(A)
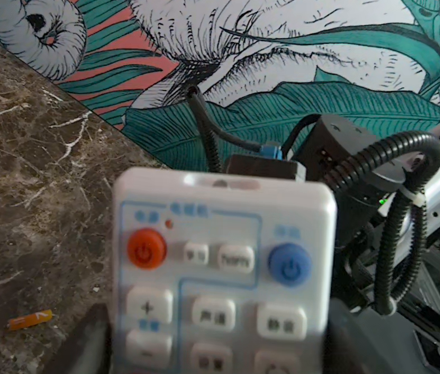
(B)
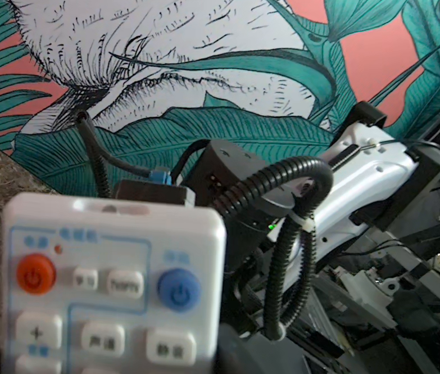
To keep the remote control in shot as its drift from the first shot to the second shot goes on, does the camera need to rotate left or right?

left

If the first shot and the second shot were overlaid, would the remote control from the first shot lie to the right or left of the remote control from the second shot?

right

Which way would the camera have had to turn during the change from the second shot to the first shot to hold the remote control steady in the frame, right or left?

right

